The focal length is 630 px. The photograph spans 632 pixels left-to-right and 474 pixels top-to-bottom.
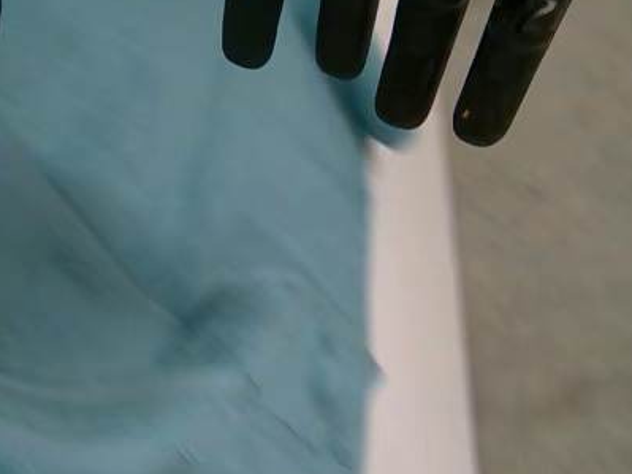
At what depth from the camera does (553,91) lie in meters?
0.806

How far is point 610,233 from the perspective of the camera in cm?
70.3

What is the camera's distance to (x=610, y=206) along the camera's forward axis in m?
0.714

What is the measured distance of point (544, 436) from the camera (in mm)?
660

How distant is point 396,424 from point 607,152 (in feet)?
1.307

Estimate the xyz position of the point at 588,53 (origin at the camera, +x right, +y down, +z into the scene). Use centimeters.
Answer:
(33.1, -22.6, 80.1)

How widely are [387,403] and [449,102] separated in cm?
46.8

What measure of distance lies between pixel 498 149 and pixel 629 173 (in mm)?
155

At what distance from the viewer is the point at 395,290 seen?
64.6cm

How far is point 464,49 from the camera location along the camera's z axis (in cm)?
90.1

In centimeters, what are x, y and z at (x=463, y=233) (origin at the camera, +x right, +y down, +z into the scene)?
(17.9, -0.4, 79.7)

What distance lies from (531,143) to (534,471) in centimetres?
38.0

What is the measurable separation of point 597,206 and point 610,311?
0.393 feet

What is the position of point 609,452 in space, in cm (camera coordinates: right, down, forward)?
(27.6, 20.4, 62.5)

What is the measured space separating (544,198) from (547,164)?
4.5cm

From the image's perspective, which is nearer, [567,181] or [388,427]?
[388,427]

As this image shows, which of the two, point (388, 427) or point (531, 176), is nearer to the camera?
point (388, 427)

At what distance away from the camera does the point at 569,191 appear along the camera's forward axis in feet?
2.447

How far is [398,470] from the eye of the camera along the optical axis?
1.859 feet

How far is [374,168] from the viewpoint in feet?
2.236
